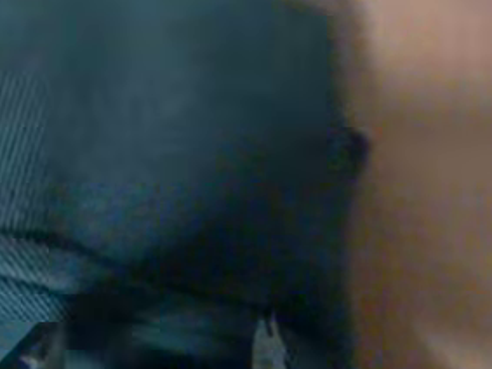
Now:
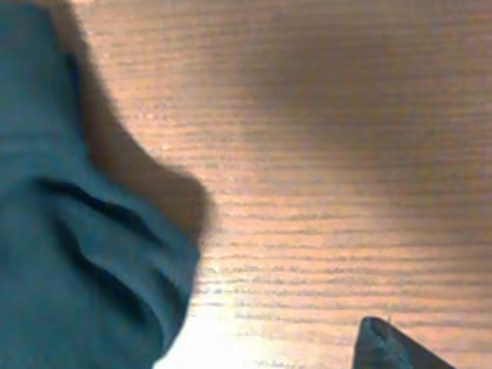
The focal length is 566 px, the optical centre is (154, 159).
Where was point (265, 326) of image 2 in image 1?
out of view
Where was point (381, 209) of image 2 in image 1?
out of view
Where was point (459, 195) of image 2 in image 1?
out of view
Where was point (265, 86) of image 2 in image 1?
out of view
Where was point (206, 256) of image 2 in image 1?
out of view
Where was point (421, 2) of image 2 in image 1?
out of view
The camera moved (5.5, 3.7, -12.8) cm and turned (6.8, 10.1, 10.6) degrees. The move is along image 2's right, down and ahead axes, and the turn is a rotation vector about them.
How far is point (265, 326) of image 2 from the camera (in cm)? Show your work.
In image 1: out of view, so can't triangulate
Depth by eye ≈ 23.3 cm
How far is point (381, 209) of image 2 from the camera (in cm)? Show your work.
In image 1: out of view, so can't triangulate
Depth by eye ≈ 23.3 cm
